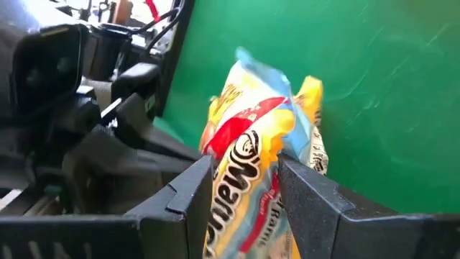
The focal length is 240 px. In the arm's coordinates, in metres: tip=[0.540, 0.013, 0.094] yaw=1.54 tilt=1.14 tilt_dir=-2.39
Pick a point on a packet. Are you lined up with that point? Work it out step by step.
Packet: pixel (259, 126)
Spot straight below the gripper: (261, 171)
Offset right in the picture ≈ 0.000 m
Offset up in the picture ≈ 0.022 m
Picture right, in the arm's axes = (cos(yaw), sin(yaw)) = (cos(1.54), sin(1.54)) = (0.031, 1.000)
Picture up, in the arm's axes = (-sin(yaw), cos(yaw)) = (-1.000, 0.031)
Move = offset right · picture right + offset up · picture up = 0.000 · (0.031, 1.000) + 0.022 · (-1.000, 0.031) = (-0.022, 0.001) m
Goal = tip + move = (0.540, 0.013) + (-0.022, 0.001) = (0.518, 0.014) m
Distance to move = √((-0.022)² + 0.001²) = 0.022 m
Lined up (within 0.02 m)? 0.022 ≥ 0.02, so no
